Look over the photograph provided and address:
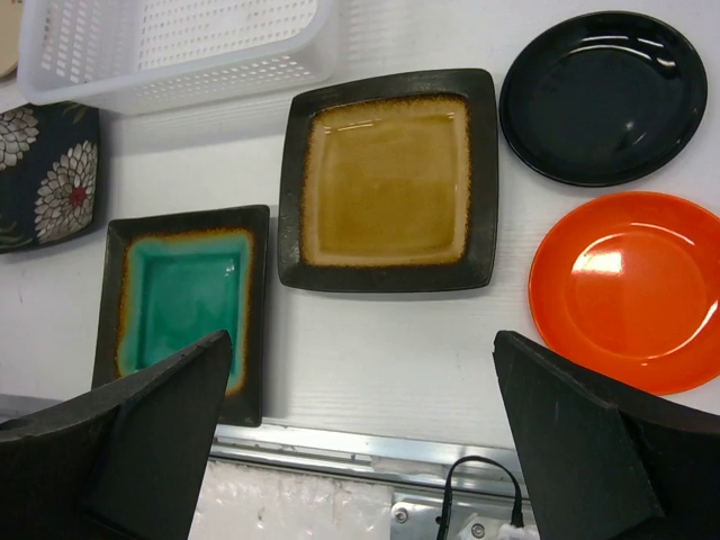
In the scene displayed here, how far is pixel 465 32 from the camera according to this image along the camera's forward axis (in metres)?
0.412

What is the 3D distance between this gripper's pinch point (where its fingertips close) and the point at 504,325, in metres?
0.243

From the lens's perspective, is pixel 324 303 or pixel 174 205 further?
pixel 174 205

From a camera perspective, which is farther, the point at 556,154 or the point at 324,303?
the point at 324,303

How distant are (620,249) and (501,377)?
0.256m

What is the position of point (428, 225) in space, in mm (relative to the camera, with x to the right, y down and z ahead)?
(55, -42, 390)

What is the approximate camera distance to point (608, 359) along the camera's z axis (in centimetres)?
32.7

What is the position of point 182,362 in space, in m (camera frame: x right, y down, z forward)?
(-0.047, 0.023, 0.112)

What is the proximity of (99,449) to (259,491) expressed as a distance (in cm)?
37.0

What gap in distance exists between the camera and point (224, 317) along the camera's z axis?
0.438 metres

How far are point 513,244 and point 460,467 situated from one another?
0.611 feet

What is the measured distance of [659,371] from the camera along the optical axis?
12.46 inches

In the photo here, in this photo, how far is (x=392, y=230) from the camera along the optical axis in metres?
0.400

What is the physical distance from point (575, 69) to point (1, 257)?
693 mm

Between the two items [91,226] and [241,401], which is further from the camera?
[91,226]

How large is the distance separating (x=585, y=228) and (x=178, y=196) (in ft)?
1.345

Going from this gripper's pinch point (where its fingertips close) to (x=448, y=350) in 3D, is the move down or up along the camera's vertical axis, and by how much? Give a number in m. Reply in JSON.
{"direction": "down", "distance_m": 0.042}

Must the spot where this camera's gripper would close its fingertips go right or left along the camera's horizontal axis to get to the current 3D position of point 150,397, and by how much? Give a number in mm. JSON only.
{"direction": "left", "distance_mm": 44}

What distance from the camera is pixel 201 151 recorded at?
19.21 inches

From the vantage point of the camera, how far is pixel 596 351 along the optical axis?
0.330 meters

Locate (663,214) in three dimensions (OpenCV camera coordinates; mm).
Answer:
(224, -44, 329)

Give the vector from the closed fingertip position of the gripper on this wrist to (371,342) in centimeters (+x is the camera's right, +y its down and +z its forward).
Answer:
(0.8, 3.8, 24.6)

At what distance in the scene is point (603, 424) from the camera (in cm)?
8.1

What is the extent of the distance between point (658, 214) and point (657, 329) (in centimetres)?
8.6

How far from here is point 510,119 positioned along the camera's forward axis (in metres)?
0.379

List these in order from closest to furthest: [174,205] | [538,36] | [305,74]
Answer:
[538,36] → [305,74] → [174,205]

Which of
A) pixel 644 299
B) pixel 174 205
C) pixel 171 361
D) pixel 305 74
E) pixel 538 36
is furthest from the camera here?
pixel 174 205
